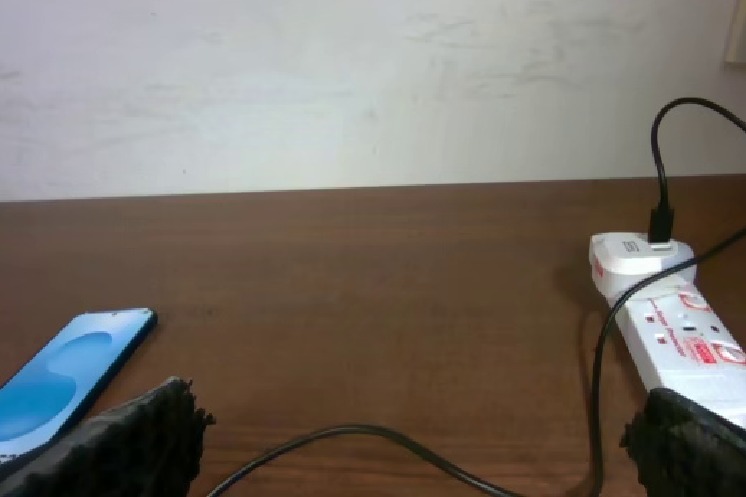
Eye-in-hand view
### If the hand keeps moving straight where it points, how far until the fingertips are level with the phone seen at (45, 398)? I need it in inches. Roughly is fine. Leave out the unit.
7

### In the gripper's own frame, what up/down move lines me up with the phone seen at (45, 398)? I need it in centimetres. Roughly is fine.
down by 16

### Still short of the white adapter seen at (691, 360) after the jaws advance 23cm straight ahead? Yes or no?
no

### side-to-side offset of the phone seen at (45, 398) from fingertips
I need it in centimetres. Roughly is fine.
left by 26

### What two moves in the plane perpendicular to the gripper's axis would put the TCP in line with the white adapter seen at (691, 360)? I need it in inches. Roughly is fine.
right by 7, then down by 5

